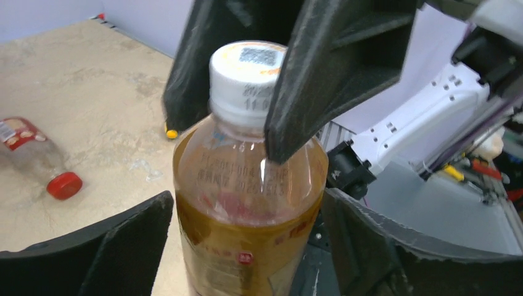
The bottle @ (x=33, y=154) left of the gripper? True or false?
True

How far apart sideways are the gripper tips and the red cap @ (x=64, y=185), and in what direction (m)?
Left 0.275 meters

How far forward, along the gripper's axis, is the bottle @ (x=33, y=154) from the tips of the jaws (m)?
About 0.164 meters

